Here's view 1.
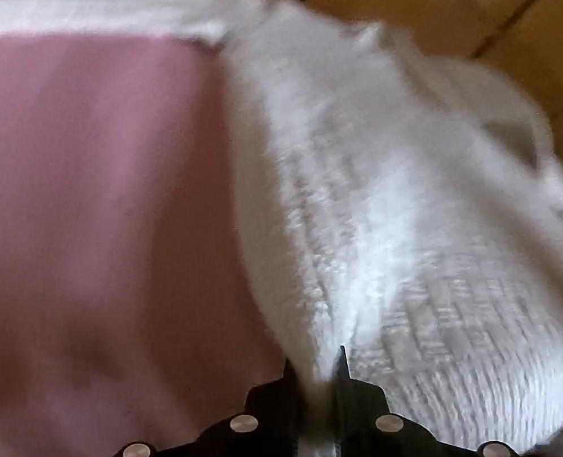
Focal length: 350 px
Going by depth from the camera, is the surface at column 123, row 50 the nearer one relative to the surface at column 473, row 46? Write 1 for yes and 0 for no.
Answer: 1
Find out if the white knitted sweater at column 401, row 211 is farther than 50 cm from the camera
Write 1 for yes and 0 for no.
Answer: 0
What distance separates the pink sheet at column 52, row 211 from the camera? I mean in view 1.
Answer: Approx. 14.8 cm
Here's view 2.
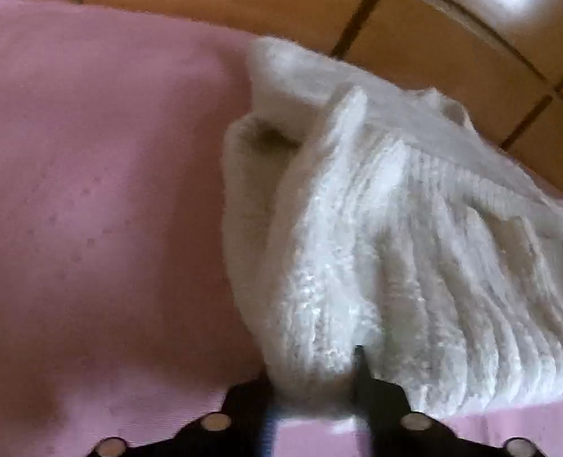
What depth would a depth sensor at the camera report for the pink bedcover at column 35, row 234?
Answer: Approx. 11.9 cm
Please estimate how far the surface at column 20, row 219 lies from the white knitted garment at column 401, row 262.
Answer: Approx. 17.4 cm
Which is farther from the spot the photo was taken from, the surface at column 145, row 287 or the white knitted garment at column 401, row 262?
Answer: The white knitted garment at column 401, row 262
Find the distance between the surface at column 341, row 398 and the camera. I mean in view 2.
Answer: Approx. 10.2 cm
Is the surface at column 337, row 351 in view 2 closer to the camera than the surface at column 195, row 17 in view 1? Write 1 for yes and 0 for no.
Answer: 1
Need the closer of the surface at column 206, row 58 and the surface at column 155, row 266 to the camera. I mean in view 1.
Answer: The surface at column 155, row 266
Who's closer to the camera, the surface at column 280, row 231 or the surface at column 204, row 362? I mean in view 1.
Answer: The surface at column 204, row 362
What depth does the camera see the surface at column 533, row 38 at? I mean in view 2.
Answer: Approx. 40.4 cm
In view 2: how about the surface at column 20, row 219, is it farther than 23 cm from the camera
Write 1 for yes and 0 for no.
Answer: 0
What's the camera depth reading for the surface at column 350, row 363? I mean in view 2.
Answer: Approx. 10.6 cm
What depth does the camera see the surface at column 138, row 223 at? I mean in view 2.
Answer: Approx. 14.3 cm
